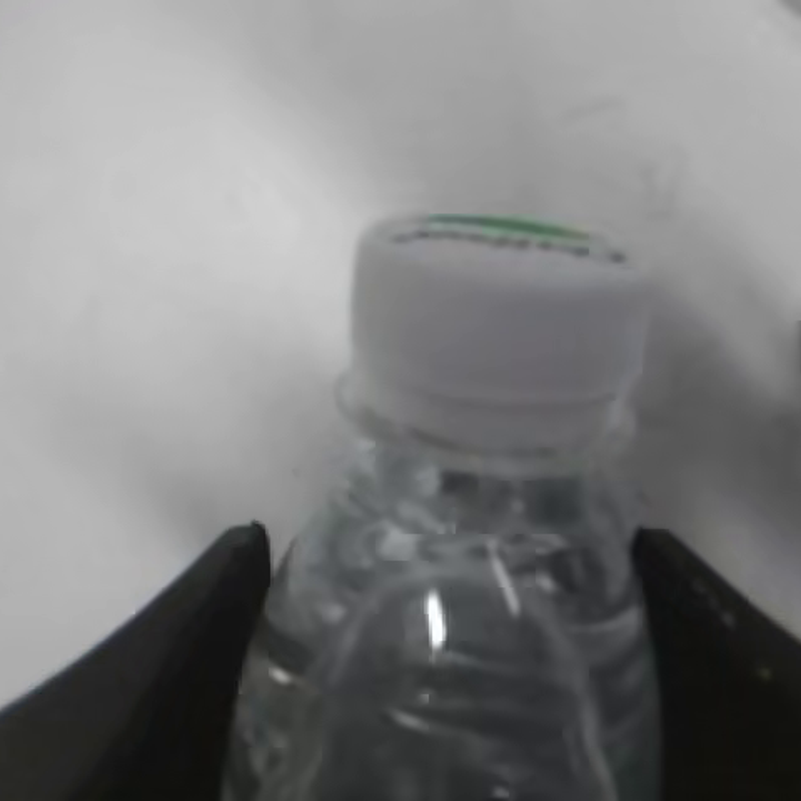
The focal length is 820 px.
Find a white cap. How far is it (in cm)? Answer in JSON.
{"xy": [498, 326], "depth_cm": 15.1}
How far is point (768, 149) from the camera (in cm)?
14.8
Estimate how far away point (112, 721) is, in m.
0.07
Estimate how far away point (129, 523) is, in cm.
16.6
